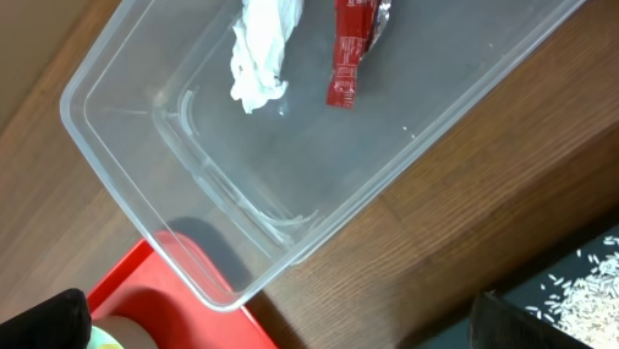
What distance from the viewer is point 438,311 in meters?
0.301

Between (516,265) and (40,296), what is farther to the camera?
(40,296)

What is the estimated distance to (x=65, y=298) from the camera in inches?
3.26

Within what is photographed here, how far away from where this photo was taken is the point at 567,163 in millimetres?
268

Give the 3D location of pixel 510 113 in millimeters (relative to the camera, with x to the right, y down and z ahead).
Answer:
(134, -41, 275)

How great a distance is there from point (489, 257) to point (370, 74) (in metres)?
0.155

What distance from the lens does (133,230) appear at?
37.4cm

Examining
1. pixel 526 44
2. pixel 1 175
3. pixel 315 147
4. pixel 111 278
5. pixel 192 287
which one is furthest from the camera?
pixel 1 175

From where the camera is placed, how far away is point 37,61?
1.224 feet

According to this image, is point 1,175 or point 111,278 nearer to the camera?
point 111,278

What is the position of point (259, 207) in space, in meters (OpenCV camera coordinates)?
(-0.042, 0.027, 0.329)

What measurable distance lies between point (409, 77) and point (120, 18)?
0.645 ft

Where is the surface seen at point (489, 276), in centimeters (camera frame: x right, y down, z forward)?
(12.6, 7.1, 28.9)

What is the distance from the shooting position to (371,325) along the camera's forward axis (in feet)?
1.041

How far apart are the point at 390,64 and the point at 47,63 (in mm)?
343

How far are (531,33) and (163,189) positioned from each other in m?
0.311

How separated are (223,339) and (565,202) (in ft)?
0.949

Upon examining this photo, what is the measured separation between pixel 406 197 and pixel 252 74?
0.479 ft

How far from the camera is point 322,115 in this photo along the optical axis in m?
0.306

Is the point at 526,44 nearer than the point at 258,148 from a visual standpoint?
Yes

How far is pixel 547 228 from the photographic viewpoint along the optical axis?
0.276 m

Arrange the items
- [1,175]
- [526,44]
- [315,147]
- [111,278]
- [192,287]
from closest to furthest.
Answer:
[192,287], [526,44], [315,147], [111,278], [1,175]

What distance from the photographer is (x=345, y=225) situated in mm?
315
